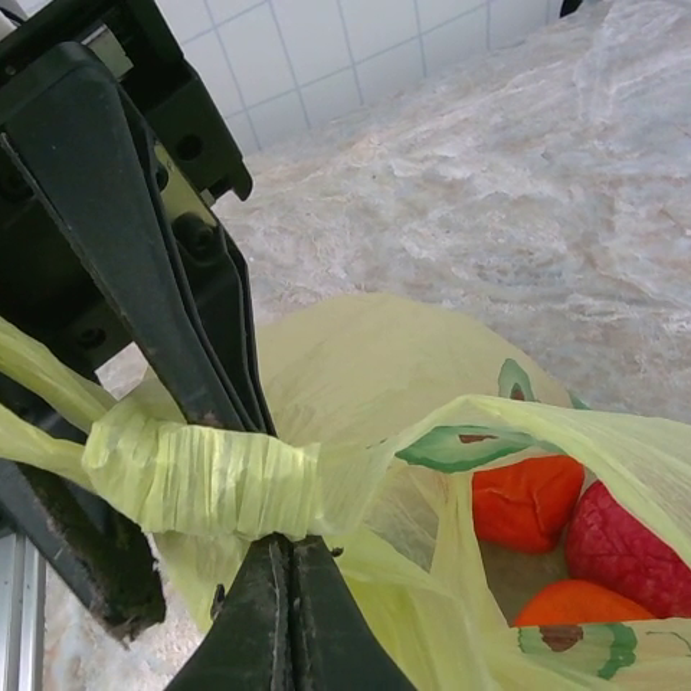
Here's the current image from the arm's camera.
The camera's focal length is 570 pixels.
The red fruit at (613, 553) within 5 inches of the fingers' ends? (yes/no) No.
